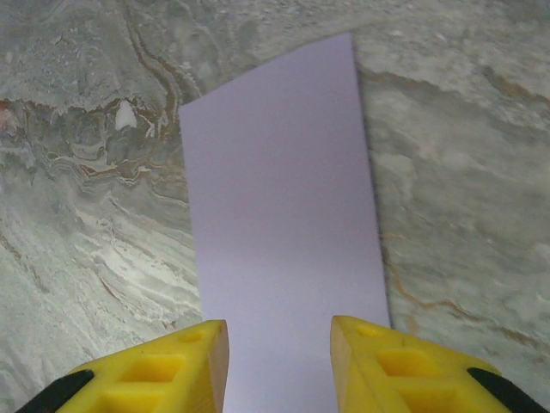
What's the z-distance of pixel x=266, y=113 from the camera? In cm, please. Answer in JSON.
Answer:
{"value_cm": 15.1}
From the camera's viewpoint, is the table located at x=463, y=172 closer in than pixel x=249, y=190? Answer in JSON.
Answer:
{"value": true}
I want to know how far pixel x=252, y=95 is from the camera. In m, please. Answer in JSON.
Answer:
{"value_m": 0.155}
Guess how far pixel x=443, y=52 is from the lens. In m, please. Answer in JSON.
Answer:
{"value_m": 0.112}
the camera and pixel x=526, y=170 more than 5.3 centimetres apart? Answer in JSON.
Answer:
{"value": true}
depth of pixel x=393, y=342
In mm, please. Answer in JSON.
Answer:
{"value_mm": 74}
